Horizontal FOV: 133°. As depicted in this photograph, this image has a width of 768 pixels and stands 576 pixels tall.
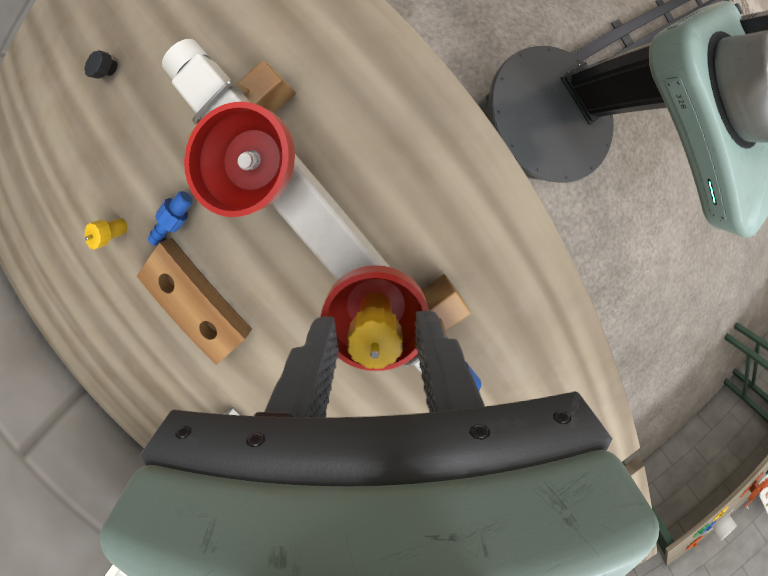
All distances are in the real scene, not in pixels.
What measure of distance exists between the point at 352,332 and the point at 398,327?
0.023 m

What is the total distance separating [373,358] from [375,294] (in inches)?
2.01

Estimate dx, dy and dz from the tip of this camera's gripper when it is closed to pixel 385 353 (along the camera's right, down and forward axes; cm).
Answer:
(0.5, 0.9, -1.2)

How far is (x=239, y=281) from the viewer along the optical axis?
284 millimetres

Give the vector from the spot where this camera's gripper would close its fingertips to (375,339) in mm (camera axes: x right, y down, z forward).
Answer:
(0, 2, -15)

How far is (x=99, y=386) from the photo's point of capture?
33.5 cm

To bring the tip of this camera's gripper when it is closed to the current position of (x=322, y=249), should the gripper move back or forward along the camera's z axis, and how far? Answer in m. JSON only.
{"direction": "forward", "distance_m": 0.037}

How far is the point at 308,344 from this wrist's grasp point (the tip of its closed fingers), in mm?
40

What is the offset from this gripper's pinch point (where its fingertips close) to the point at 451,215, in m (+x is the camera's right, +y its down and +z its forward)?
(0.060, -0.082, 0.104)

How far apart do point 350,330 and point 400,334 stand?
0.92 inches

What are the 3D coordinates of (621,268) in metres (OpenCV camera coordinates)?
(1.023, -0.084, 1.164)

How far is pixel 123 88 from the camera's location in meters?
0.211

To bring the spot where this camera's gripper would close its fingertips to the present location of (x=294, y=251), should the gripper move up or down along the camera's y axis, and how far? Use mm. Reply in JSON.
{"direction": "up", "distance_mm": 53}

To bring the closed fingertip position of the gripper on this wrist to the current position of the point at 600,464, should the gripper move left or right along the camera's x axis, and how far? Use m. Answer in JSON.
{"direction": "right", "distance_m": 0.047}

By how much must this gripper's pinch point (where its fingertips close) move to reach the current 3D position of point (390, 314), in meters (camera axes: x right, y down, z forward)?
(0.007, -0.009, -0.004)

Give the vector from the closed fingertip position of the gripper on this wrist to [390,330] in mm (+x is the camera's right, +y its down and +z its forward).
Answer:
(7, -3, -16)

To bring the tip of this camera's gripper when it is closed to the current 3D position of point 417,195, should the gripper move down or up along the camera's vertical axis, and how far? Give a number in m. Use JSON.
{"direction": "up", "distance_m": 0.097}

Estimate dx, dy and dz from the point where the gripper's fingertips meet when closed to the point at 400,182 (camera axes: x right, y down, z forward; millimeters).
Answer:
(17, -107, 94)

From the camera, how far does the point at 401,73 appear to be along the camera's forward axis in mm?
225

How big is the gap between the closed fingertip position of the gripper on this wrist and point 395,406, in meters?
0.201
